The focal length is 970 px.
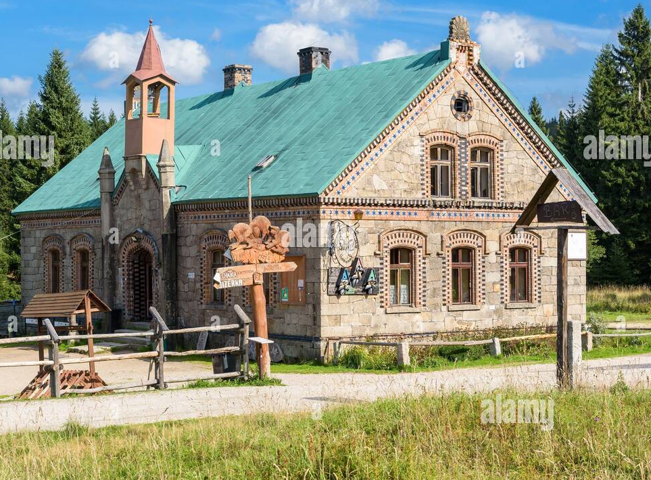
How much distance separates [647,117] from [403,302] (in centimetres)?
3544

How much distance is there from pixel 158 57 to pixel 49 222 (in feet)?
26.4

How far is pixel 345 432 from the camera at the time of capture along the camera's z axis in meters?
11.3

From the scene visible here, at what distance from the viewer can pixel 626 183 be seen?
5243 centimetres

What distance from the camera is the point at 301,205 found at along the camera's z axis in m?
24.4

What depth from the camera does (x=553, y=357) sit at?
23177 mm

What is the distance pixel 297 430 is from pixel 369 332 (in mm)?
12804

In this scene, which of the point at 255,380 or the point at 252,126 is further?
the point at 252,126

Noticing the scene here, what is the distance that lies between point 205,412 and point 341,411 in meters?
2.46

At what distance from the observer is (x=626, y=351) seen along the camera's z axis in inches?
940

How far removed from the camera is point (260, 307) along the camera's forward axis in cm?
1965

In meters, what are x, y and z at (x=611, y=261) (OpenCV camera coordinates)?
(14.85, 1.13, 50.48)

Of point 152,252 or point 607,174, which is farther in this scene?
point 607,174

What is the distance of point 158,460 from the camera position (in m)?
10.4

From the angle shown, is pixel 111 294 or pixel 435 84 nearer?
pixel 435 84

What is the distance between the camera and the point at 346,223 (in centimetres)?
2437

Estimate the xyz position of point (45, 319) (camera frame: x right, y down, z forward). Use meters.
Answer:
(-5.17, 1.46, 17.83)

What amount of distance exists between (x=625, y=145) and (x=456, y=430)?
4407 cm

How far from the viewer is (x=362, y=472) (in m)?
9.77

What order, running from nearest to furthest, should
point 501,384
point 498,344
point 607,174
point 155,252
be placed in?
1. point 501,384
2. point 498,344
3. point 155,252
4. point 607,174

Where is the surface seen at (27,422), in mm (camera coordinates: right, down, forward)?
(-4290, 2616, 13858)

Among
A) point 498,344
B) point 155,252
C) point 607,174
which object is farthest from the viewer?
point 607,174

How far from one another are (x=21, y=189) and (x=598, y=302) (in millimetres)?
28191
